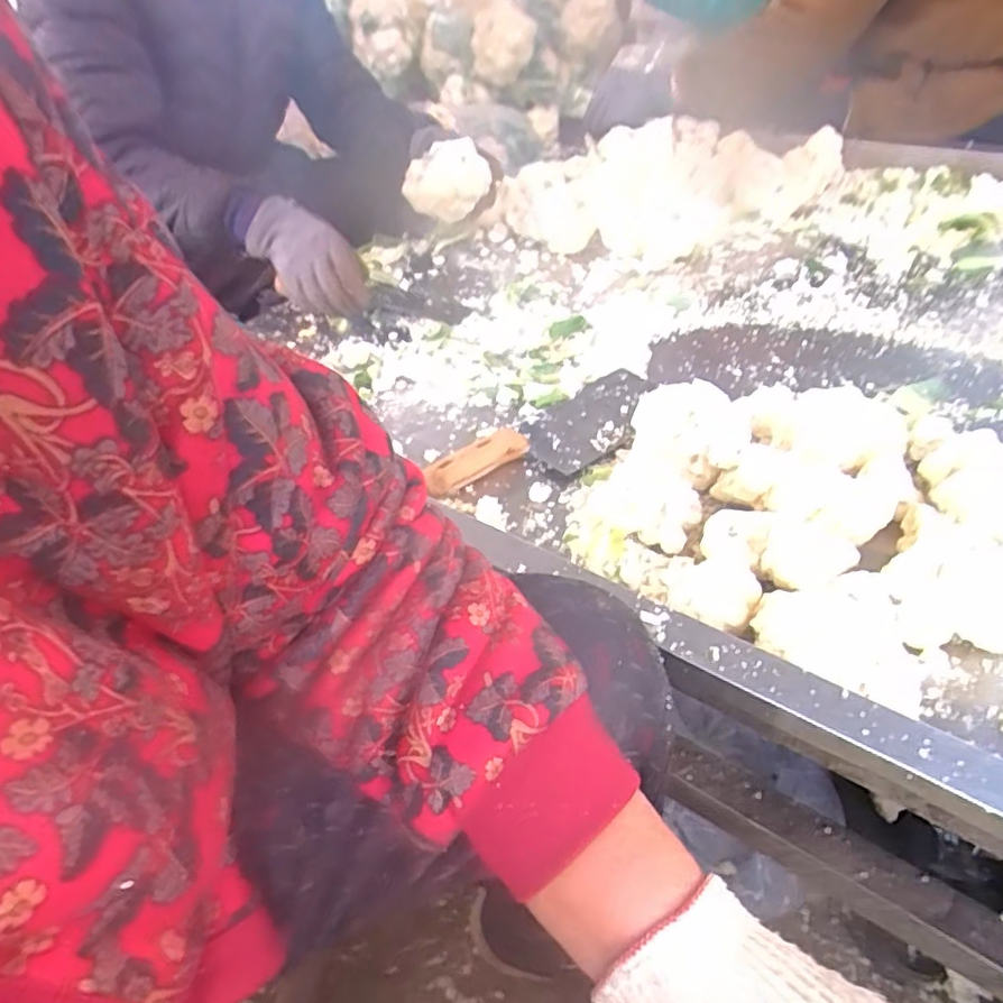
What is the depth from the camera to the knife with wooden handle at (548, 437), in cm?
64.8
